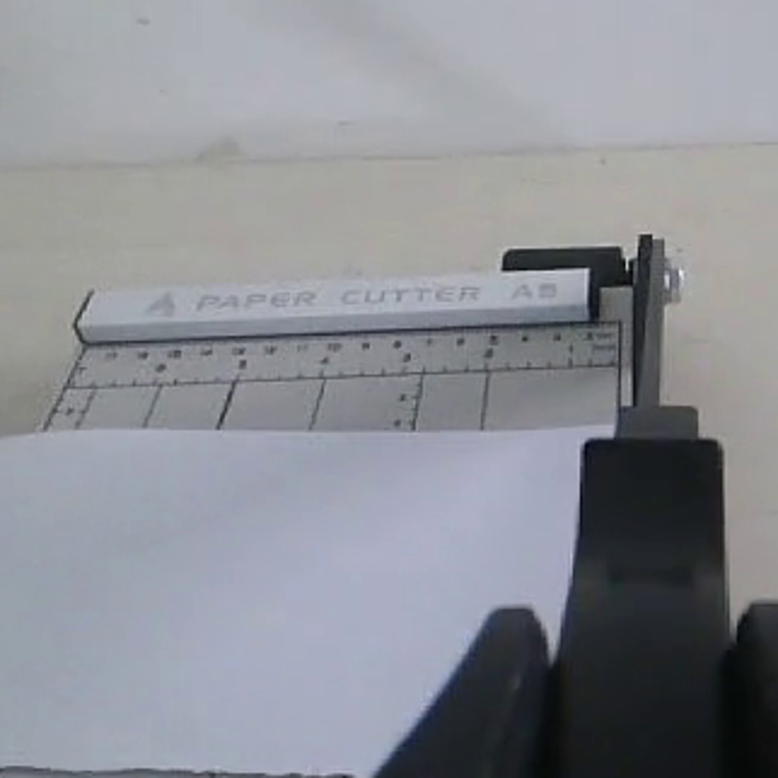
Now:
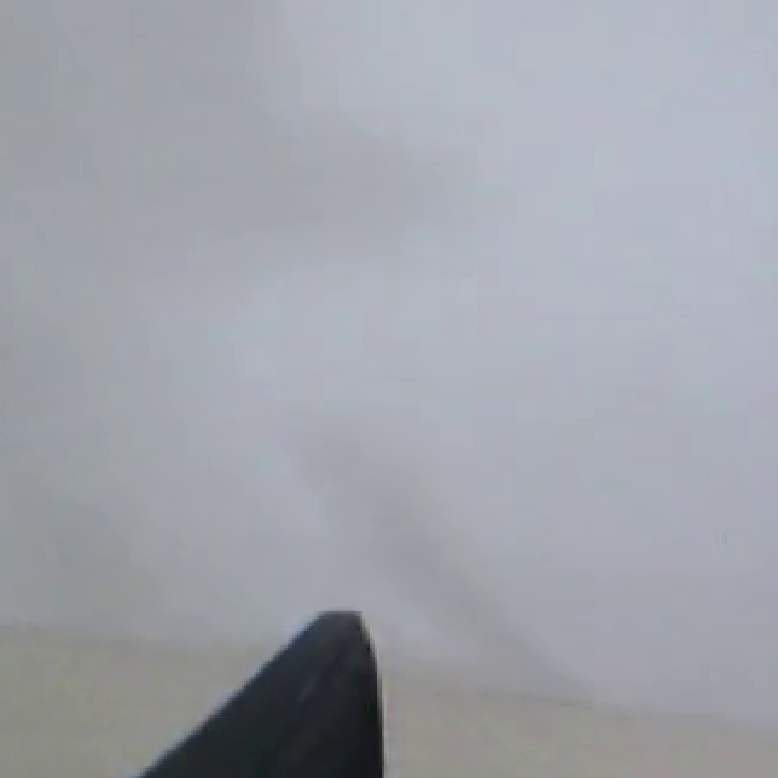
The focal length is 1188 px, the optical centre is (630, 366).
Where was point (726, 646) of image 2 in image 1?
[716, 33]
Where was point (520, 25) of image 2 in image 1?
out of view
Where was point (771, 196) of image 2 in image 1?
out of view
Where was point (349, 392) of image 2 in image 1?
out of view
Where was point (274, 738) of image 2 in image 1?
on the gripper
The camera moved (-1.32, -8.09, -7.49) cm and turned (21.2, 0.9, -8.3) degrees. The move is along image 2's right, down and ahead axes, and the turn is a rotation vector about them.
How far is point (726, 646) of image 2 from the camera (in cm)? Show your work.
In image 1: (716, 33)
Lens distortion: small
Without the rotation = (716, 33) rotated by (-21.2, -0.9, 8.3) degrees = (709, 494)
Shift in y = 494 − 646 = -152 px
Pixels from centre = 494 − 366 = 128 px
Depth = (focal length × move down − pixels from centre × move ahead) / shift = (1188 × (-8.09) − 128 × (-7.49)) / (-152) = (-9610.92 − (-958.72)) / (-152) = -8652.2 / (-152) = 56.9 cm
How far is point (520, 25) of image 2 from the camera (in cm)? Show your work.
In image 1: out of view, so can't triangulate
Depth ≈ 47.4 cm
